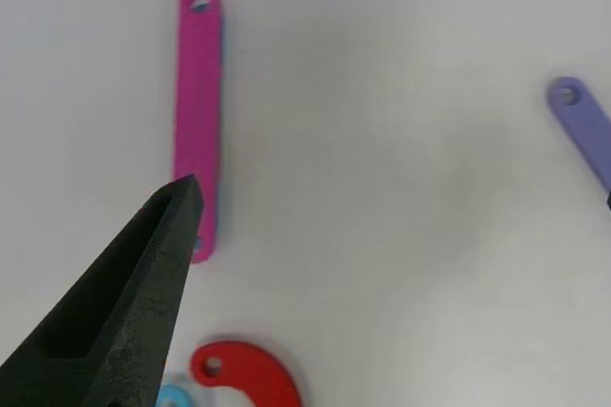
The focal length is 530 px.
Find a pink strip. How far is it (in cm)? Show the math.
Location: (197, 118)
Endpoints: (175, 123), (220, 124)
Span in pixels = sqrt((220 - 175)**2 + (124 - 123)**2) = 45 px
Real span ~ 2.0 cm
Distance from the camera = focal length * real span / span in pixels = 530 * 2.0 / 45 = 23.6 cm
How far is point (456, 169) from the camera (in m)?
0.25
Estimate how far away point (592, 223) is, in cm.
24.6
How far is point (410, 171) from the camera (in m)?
0.25
